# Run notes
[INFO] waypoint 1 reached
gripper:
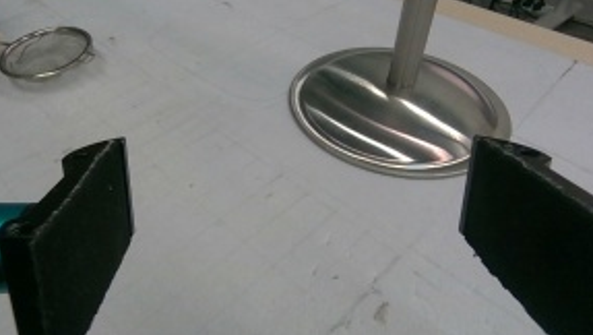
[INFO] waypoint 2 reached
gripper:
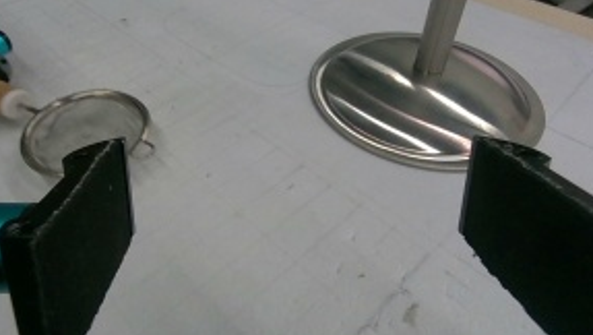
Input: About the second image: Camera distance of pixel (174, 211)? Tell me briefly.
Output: Estimated at 22cm.
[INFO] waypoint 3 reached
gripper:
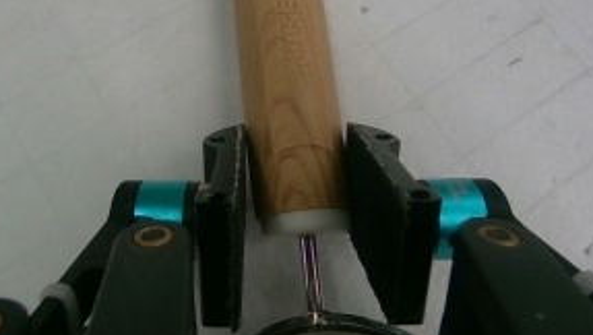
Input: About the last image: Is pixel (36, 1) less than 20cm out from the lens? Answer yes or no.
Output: Yes
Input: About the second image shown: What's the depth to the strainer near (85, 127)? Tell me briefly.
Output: Roughly 26cm from the viewpoint.
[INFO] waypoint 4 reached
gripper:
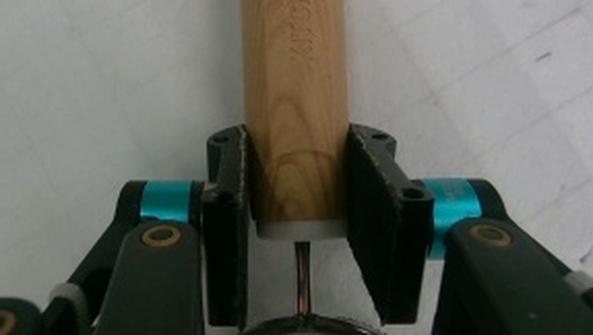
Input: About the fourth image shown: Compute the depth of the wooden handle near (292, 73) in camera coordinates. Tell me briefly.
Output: 9cm or so.
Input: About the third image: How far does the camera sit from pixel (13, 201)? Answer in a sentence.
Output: I'd say 11cm.
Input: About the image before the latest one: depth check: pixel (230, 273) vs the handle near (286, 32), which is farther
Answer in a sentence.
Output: The handle near (286, 32) is farther.
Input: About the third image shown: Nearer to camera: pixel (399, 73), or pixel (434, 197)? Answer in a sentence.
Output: That would be pixel (434, 197).
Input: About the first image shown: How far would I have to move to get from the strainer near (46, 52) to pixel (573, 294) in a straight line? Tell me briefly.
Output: 38cm
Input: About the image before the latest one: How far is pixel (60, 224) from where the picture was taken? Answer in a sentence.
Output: I'd say 11cm.
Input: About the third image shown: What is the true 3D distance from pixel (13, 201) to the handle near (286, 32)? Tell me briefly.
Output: About 8cm.
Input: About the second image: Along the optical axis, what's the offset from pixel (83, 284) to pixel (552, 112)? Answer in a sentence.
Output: Pixel (552, 112) sits 23cm further back.
